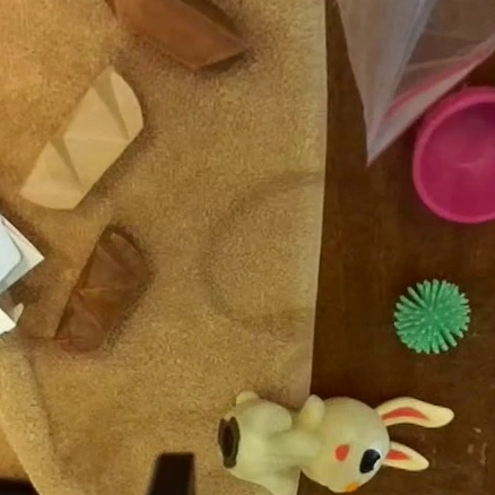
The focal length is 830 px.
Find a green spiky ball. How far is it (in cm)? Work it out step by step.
Location: (432, 318)
Edge pixels: (392, 317), (470, 317)
Apparent span = 470 - 392 = 78 px
Actual span ≈ 4.0 cm
Distance from the camera = focal length · actual span / apparent span = 830 · 4.0 / 78 = 42.6 cm
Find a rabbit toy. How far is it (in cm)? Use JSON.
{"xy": [328, 445], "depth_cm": 46.0}
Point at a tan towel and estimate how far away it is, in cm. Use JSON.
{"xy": [226, 126], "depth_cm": 38.1}
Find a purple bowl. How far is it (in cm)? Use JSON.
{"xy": [479, 159], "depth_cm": 39.5}
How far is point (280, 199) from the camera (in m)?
0.41
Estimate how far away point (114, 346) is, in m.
0.46
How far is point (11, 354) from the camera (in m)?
0.43
